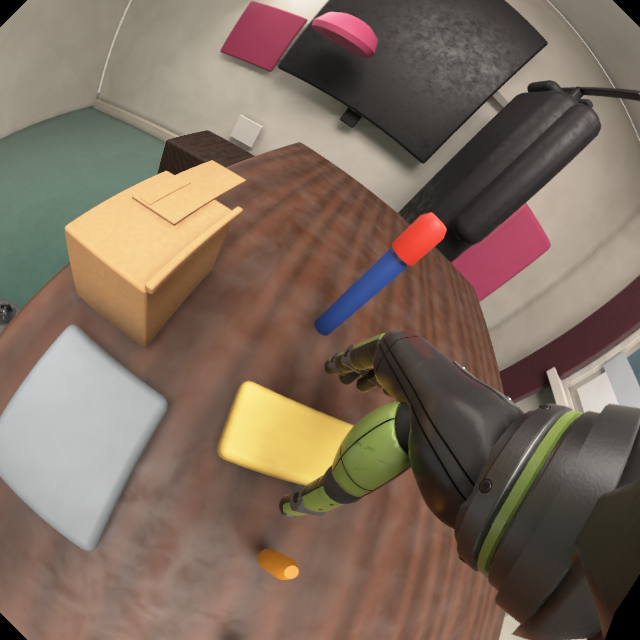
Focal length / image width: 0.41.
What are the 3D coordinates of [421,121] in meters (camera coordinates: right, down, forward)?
(0.561, -1.097, 1.075)

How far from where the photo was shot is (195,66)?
3.629 feet

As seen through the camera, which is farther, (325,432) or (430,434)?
(325,432)

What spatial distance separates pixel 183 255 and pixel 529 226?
185.5 centimetres

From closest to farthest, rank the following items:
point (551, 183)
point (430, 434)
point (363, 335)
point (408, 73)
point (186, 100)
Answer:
point (430, 434) < point (363, 335) < point (408, 73) < point (551, 183) < point (186, 100)

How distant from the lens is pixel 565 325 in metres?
1.377

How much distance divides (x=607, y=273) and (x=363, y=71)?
2.231m

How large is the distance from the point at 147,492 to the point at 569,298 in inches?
98.97

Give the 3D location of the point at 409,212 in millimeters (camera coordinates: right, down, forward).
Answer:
(425, -510, 1119)

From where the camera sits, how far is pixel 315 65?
96.2 centimetres

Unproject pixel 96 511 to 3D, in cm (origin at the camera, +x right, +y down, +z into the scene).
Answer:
(-14.2, 12.1, 8.9)

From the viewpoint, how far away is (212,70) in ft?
3.731

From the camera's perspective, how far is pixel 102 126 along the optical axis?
3.938 ft

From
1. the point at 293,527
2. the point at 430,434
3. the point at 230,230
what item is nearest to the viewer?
the point at 430,434

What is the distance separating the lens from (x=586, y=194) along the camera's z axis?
1.040 metres

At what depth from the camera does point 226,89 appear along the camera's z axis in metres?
1.249

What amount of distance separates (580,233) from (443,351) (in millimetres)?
2122

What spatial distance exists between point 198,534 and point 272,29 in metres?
2.084

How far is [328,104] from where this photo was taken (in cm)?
126.2

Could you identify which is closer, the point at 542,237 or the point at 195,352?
the point at 195,352

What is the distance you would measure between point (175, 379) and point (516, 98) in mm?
1547

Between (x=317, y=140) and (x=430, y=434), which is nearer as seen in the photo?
(x=430, y=434)

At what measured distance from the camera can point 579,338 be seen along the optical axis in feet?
3.691
